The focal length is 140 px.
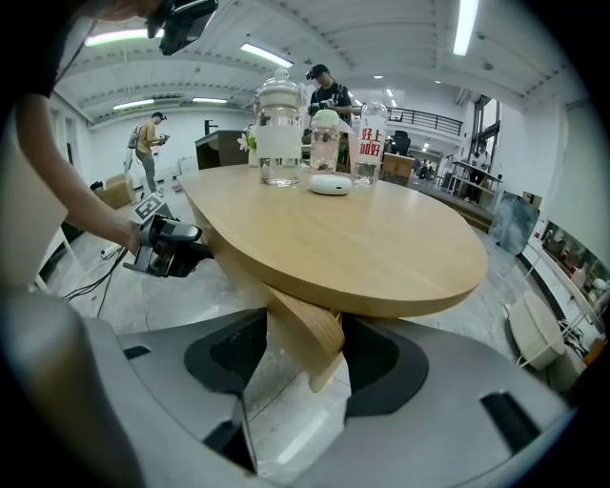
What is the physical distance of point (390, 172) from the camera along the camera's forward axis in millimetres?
2527

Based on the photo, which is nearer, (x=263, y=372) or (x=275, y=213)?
(x=275, y=213)

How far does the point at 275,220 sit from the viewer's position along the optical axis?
0.375ft

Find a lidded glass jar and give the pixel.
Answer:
(279, 134)

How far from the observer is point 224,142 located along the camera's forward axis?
3.452 feet

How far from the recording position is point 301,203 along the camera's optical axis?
6.04 inches

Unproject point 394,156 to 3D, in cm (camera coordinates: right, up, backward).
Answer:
(172.8, 167.7, -233.9)

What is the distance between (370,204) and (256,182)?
204 millimetres

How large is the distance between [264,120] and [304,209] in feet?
0.575

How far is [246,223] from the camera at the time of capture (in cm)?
10.8

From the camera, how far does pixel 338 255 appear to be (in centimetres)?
8.1

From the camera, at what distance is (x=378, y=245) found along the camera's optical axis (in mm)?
92

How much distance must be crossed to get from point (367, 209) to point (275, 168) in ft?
0.531

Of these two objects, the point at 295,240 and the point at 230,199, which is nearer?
the point at 295,240

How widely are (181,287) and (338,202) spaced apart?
0.768 m

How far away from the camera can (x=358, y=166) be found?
0.307m

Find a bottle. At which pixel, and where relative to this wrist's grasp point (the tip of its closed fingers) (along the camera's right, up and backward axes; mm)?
(369,144), offset (148, 271, -164)

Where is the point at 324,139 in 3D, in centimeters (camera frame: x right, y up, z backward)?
(5.0, 28.1, -34.6)

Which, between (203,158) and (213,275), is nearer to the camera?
(213,275)
